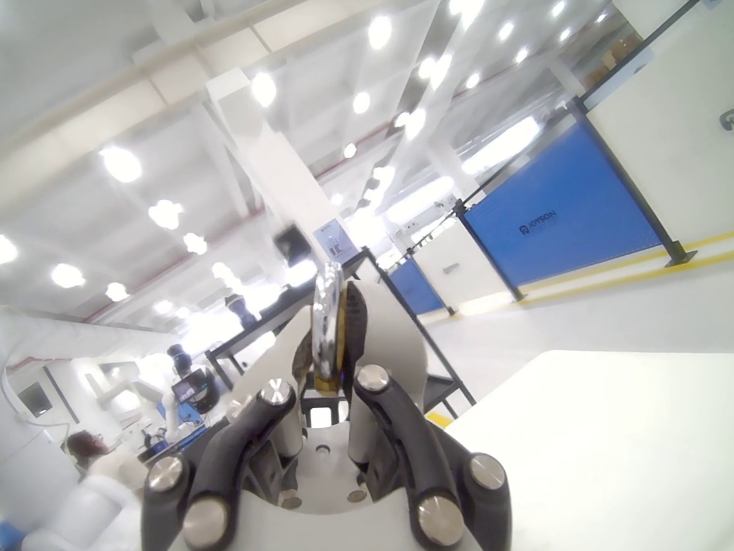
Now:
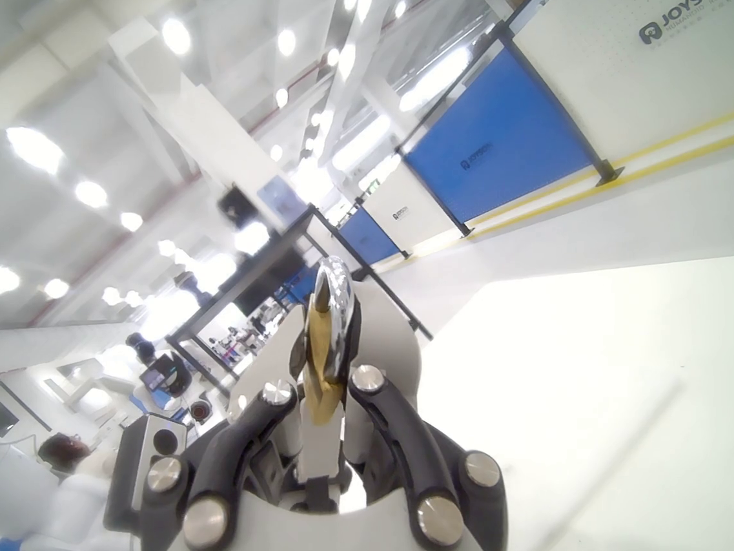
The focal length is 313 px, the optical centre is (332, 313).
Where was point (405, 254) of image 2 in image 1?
[451, 310]
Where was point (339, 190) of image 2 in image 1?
[391, 240]
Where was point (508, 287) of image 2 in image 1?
[573, 361]
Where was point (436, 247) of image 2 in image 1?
[484, 308]
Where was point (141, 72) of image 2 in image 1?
[230, 115]
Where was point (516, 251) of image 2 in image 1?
[572, 324]
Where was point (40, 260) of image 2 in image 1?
[108, 264]
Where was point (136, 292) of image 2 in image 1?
[186, 307]
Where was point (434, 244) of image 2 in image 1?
[483, 305]
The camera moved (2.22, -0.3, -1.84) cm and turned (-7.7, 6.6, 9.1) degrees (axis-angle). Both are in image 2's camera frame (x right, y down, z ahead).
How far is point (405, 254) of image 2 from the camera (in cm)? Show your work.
Same point in image 1: (451, 310)
Lens distortion: small
With the camera's turn undone = (451, 310) rotated by (7.7, -6.6, -9.1) degrees = (408, 253)
Disparity in x = 408 - 405 = 3 px, too small to triangulate
Depth by eye ≈ 426.5 cm
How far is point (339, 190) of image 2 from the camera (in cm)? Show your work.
Same point in image 1: (391, 240)
Lens distortion: small
With the camera's turn undone = (391, 240) rotated by (7.7, -6.6, -9.1) degrees = (340, 189)
Disparity in x = 340 - 339 = 1 px, too small to triangulate
Depth by eye ≈ 541.4 cm
